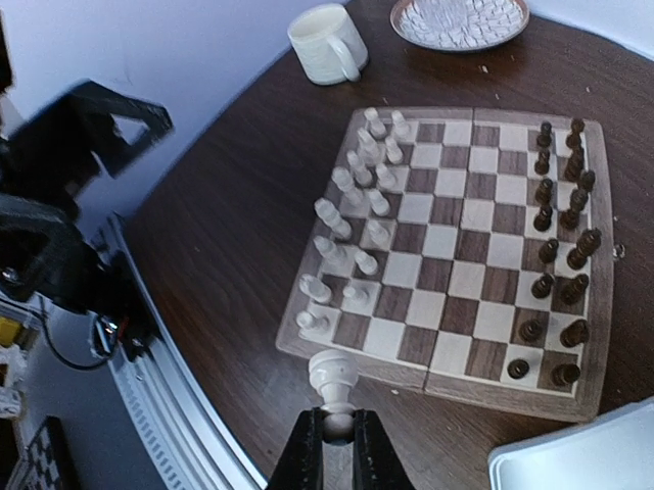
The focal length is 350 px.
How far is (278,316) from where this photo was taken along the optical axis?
13.90 inches

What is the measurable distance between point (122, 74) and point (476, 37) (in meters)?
0.549

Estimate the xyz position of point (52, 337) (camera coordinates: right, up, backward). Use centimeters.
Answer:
(-56.4, -19.1, -52.3)

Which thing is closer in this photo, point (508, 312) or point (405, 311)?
point (508, 312)

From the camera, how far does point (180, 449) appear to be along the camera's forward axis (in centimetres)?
32.6

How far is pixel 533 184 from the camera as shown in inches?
10.92

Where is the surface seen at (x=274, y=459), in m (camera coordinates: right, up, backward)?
(-0.056, -0.211, -0.289)

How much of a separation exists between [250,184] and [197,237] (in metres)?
0.103

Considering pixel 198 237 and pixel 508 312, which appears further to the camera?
pixel 198 237

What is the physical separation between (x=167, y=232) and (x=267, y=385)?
292 mm

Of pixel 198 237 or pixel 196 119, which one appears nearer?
pixel 198 237

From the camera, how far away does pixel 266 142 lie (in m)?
0.476

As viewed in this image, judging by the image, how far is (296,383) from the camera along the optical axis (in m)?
0.315

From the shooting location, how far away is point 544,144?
0.284 m

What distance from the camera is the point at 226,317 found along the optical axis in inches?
14.91

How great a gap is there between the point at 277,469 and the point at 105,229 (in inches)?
26.02

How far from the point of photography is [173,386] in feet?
1.204

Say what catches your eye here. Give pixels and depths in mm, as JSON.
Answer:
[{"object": "white tray", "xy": [582, 454], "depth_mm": 190}, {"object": "board", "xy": [460, 245], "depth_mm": 284}, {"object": "mug", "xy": [327, 44], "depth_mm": 414}, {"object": "dark table", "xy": [225, 204], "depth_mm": 455}]
